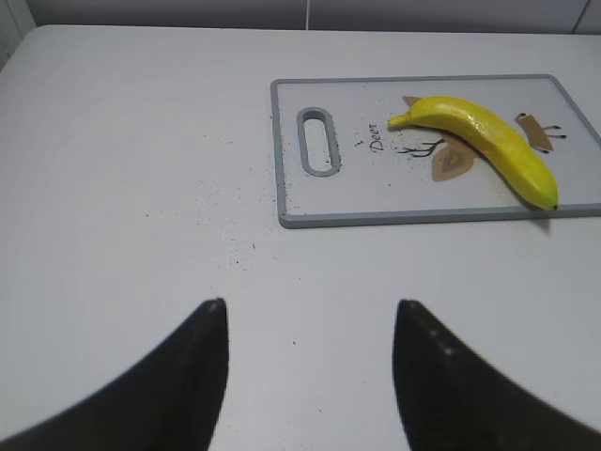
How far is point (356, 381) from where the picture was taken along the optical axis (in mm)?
336

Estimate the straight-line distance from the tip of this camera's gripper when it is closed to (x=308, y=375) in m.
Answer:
0.234

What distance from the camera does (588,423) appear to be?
12.83 inches

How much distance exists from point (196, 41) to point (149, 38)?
62 millimetres

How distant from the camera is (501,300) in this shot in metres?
0.387

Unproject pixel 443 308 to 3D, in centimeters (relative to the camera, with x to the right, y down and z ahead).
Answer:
(11.7, 8.1, 37.9)

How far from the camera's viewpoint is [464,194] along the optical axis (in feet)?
1.507

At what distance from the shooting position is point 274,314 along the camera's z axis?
0.368 metres

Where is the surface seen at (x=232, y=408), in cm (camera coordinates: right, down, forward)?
(-4.7, 13.6, 32.0)

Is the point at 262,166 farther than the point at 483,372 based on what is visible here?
Yes

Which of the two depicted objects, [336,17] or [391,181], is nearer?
[391,181]

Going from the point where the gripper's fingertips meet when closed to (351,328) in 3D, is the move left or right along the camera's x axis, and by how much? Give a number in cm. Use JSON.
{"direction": "right", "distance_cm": 3.8}

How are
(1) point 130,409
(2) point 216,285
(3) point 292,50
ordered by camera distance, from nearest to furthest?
1. (1) point 130,409
2. (2) point 216,285
3. (3) point 292,50

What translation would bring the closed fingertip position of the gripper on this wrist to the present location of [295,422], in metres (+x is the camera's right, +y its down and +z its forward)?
(-0.006, 0.113, 0.196)

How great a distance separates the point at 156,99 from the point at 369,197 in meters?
0.278

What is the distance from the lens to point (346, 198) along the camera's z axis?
44.6cm

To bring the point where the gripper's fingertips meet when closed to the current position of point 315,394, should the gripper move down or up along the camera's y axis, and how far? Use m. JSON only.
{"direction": "down", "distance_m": 0.099}

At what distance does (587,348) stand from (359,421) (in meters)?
0.192

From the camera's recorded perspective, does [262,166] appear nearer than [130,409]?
No

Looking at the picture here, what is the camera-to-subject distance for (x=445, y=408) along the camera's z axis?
8.4 cm

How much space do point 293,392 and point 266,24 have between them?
544 millimetres

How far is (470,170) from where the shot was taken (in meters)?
0.482

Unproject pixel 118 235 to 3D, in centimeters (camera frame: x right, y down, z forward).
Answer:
(-16.1, 2.2, 41.1)

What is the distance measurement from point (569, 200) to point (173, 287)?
15.27 inches

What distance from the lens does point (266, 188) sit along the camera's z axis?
1.499 feet

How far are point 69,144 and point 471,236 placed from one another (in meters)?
0.413

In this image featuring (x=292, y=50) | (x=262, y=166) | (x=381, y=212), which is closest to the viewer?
(x=381, y=212)
